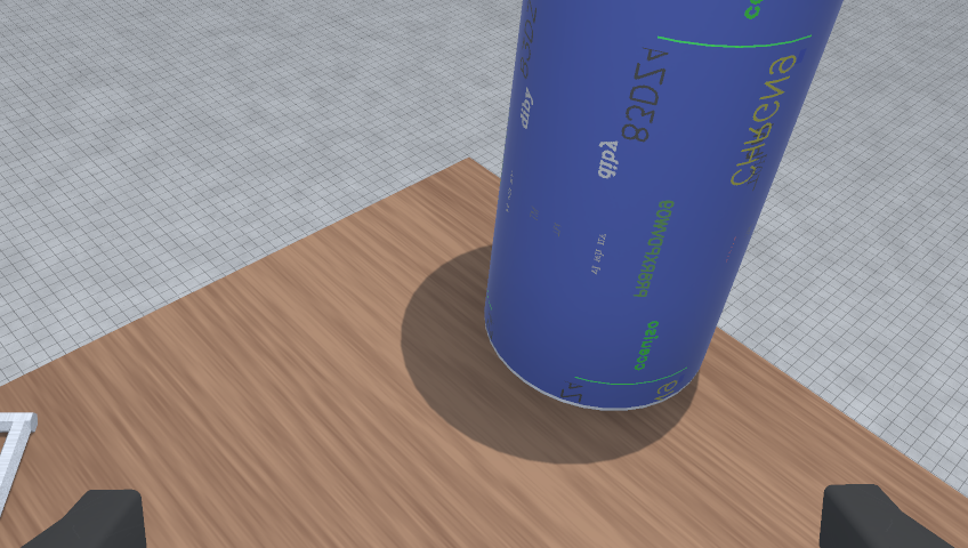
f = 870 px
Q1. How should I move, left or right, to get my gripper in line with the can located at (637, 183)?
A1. right

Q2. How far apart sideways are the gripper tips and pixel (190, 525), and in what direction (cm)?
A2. left by 6 centimeters

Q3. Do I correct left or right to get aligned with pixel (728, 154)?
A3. right

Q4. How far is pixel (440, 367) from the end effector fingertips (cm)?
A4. approximately 7 centimeters

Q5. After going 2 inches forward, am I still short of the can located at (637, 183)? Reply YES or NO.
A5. NO

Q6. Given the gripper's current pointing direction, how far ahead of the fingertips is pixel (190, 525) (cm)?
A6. approximately 3 centimeters

